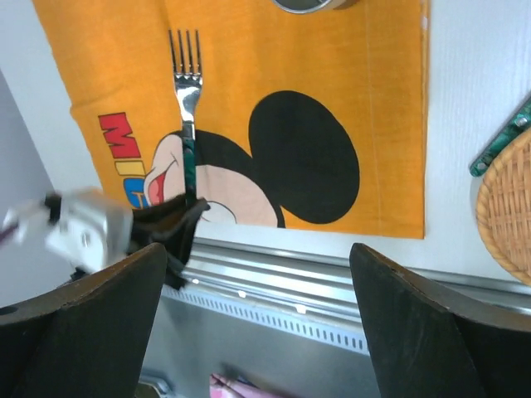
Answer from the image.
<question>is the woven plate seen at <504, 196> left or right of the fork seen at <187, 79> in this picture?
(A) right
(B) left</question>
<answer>(A) right</answer>
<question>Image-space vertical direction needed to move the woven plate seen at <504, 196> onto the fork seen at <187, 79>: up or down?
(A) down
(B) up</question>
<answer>(B) up</answer>
